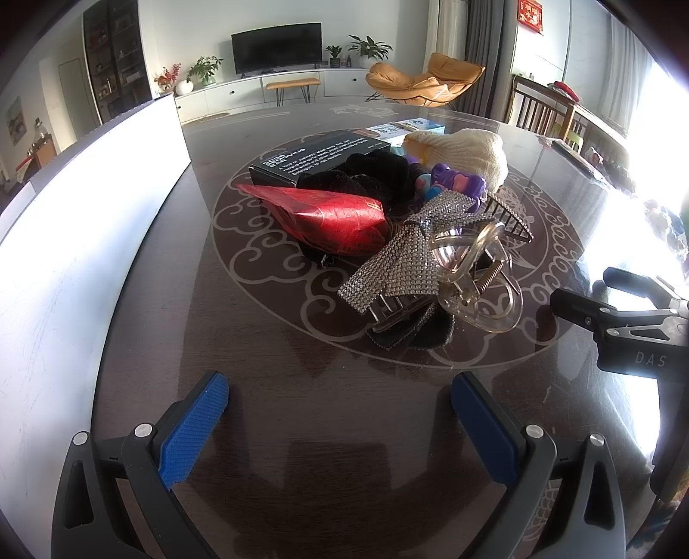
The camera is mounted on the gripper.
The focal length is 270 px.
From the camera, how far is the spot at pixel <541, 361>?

12.6 cm

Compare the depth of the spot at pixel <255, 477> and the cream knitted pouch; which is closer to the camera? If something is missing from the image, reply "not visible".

the spot at pixel <255, 477>

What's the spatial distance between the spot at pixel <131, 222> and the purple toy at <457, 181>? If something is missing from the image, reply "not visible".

25.1 cm

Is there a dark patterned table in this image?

yes

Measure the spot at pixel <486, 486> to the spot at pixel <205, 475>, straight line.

13.6 cm

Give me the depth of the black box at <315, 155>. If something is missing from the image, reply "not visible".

19.0 cm

